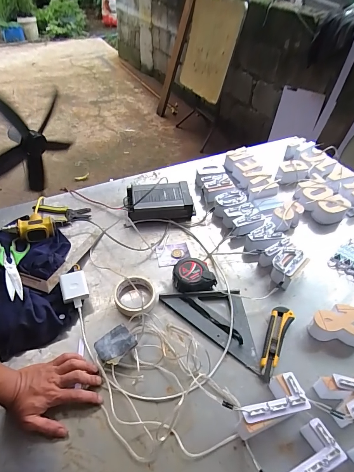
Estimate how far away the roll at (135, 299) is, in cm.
66.3
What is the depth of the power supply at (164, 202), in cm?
85.8
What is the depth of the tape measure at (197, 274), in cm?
69.4
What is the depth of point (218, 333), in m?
0.63
